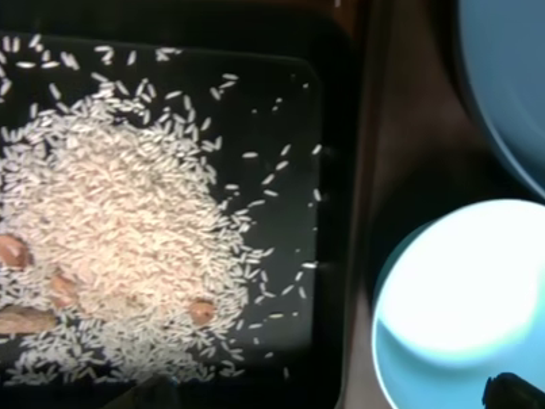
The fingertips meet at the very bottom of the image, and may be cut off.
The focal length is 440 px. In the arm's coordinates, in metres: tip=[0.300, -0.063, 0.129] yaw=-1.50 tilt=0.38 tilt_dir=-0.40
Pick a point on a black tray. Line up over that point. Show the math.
Black tray: pixel (329, 268)
Going straight down, the gripper lands at: (280, 275)
Error right in the picture ≈ 0.024 m
Error up in the picture ≈ 0.004 m
Picture right, in the arm's axes = (cos(yaw), sin(yaw)) = (cos(-1.50), sin(-1.50)) = (0.071, -0.997)
Picture up, in the arm's axes = (-sin(yaw), cos(yaw)) = (0.997, 0.071)
Move = error right × picture right + error up × picture up = 0.024 × (0.071, -0.997) + 0.004 × (0.997, 0.071) = (0.006, -0.024) m
Goal = tip + move = (0.300, -0.063) + (0.006, -0.024) = (0.306, -0.087) m
Distance to move = √(0.006² + (-0.024)²) = 0.025 m
Already lined up (within 0.02 m)? 0.025 ≥ 0.02, so no
